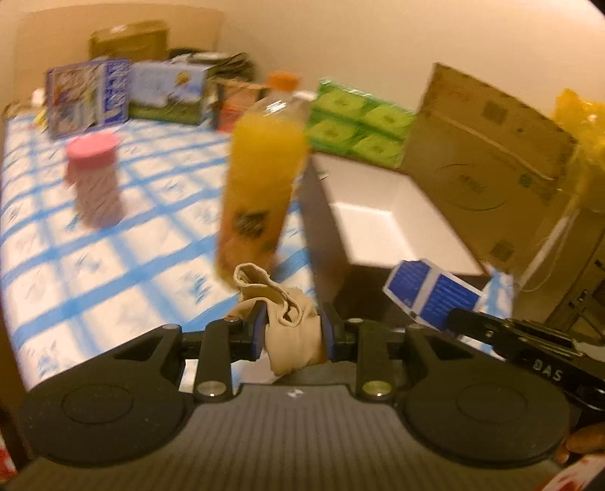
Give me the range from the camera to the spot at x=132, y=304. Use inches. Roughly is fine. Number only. 12
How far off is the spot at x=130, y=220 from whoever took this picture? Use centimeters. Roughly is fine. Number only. 41
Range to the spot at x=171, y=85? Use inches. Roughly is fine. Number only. 29
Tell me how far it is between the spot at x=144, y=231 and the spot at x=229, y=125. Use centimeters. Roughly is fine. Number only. 55
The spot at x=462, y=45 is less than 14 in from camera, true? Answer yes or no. No
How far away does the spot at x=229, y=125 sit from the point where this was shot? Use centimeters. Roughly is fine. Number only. 83
